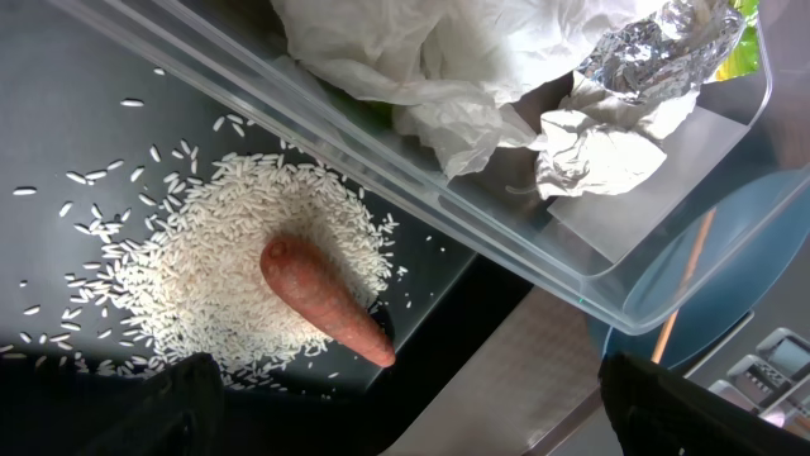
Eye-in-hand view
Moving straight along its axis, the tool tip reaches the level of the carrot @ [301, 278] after 0.082 meters.
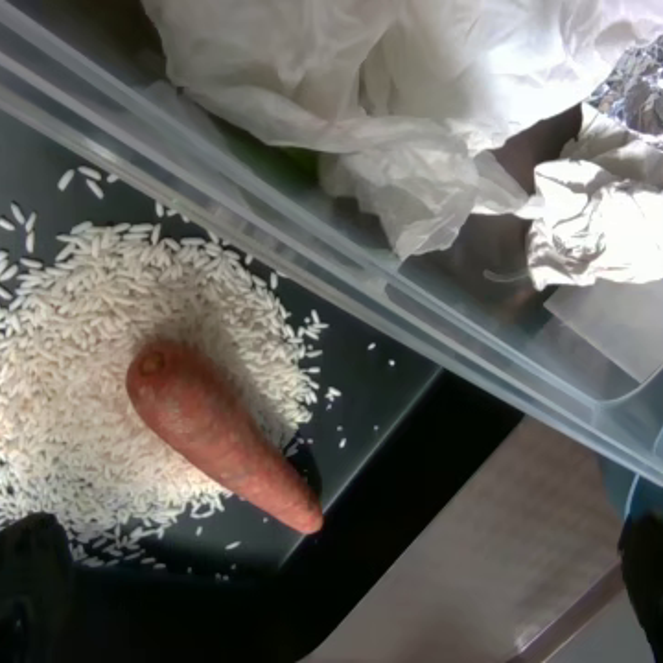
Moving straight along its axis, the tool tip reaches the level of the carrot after 0.083 meters.
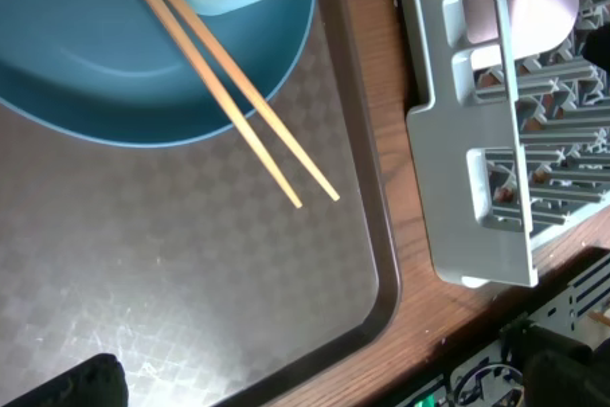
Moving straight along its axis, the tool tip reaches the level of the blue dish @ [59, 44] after 0.184 meters.
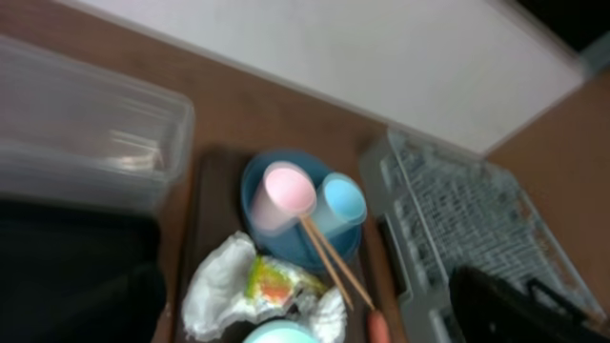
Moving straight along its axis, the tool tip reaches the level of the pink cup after 0.266 meters.
